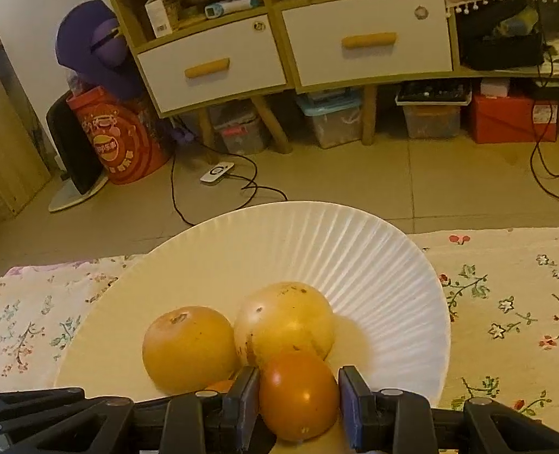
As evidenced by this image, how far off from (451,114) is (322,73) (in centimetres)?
32.9

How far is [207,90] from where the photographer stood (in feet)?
3.23

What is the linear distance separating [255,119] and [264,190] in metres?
0.23

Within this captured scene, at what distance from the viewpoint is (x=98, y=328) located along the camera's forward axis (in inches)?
8.93

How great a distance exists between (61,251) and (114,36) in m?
0.64

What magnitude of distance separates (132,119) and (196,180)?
1.033ft

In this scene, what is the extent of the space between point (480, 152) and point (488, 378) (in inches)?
33.57

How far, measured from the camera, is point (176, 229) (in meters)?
0.96

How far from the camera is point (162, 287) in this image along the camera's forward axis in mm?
249

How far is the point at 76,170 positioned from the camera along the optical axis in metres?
1.21

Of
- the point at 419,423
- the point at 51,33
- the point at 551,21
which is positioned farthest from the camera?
the point at 51,33

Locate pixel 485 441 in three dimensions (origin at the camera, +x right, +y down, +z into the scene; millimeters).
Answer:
(40, 41, 63)

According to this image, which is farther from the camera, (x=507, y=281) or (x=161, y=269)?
(x=161, y=269)

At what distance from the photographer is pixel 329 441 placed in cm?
13.5

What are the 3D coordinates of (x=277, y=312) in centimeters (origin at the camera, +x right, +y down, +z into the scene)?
(-0.1, 3.8, 17.7)

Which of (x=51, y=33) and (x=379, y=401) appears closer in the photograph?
(x=379, y=401)

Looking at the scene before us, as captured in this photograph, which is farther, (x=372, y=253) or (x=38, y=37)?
(x=38, y=37)

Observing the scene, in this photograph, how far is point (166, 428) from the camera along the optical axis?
0.07m

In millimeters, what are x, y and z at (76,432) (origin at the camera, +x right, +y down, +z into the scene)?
(-45, 43, 72)

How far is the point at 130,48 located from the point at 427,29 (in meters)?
0.73

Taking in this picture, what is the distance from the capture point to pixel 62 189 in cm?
144.8

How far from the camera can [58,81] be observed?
135.1 centimetres

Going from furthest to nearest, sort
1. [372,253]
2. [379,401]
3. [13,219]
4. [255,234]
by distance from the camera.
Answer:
[13,219] > [255,234] > [372,253] > [379,401]
